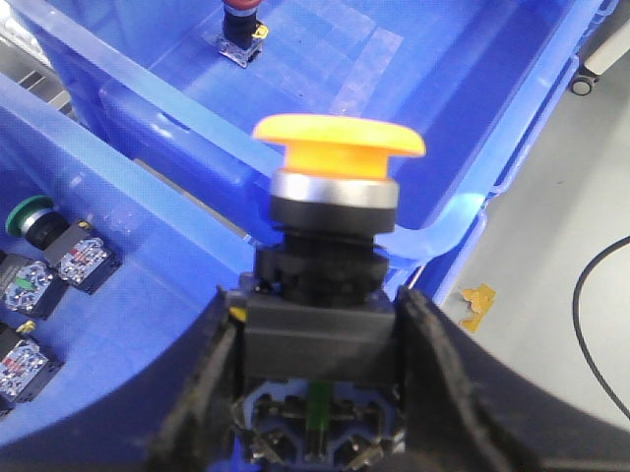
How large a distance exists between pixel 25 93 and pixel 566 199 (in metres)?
1.589

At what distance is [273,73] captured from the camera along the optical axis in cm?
47.8

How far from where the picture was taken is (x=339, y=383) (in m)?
0.104

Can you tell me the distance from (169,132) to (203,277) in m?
0.085

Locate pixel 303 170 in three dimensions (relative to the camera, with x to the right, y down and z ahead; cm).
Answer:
(-0.3, -0.9, 10.5)

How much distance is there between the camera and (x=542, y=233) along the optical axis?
1.474 m

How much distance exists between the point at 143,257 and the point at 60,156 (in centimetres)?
11.2

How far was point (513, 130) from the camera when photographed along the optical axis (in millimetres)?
276

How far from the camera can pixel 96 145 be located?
24.1cm

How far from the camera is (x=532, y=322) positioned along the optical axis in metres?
1.343

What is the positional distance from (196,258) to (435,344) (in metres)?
0.178

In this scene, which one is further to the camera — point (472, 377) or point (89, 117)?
point (89, 117)

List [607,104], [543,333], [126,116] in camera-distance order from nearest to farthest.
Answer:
[126,116], [543,333], [607,104]

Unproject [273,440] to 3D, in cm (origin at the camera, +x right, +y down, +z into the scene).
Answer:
(-0.9, 4.9, 10.4)

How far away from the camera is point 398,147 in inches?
3.98

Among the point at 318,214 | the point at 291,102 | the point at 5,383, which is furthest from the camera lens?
the point at 291,102

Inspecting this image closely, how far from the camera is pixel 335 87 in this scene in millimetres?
480

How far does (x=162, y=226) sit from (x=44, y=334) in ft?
0.612

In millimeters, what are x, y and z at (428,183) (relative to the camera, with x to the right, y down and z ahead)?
(104, -28, 445)

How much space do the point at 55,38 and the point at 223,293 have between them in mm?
232

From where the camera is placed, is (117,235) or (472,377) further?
(117,235)

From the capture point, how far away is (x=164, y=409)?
67mm

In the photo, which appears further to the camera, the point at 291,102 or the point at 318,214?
the point at 291,102
